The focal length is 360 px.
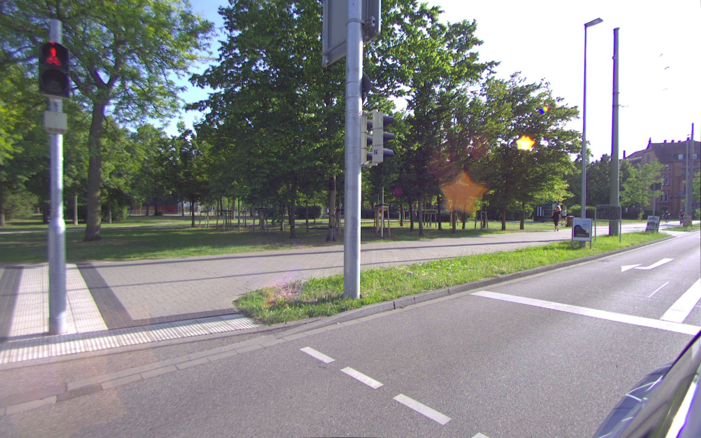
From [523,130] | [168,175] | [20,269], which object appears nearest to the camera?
[20,269]

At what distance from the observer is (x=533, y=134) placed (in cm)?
2152

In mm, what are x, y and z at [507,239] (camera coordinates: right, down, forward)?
(7215, 1056, 16147)

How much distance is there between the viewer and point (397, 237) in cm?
1615

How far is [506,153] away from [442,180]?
802cm

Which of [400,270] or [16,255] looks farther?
[16,255]

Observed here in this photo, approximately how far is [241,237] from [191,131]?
17.6ft

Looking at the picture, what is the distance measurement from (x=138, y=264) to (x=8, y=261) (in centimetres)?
332

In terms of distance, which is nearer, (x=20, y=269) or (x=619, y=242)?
(x=20, y=269)

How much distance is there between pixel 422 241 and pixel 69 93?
40.7 feet

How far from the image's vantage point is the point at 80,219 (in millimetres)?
35395

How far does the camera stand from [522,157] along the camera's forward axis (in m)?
23.5

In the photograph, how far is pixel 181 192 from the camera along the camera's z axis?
28.2 metres

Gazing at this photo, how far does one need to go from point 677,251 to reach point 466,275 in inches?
459

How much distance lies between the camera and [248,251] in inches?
422

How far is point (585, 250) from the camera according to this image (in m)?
13.0

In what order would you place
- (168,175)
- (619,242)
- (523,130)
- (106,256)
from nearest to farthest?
1. (106,256)
2. (619,242)
3. (523,130)
4. (168,175)

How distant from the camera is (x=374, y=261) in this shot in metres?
9.27

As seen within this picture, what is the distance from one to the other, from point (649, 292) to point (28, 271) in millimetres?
12143

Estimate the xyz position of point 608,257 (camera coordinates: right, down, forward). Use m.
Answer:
(8.96, 1.41, 12.37)

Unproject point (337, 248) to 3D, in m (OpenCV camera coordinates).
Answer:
(-0.25, 1.05, 11.58)

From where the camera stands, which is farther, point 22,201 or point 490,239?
point 22,201

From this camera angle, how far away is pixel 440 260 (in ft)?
31.3
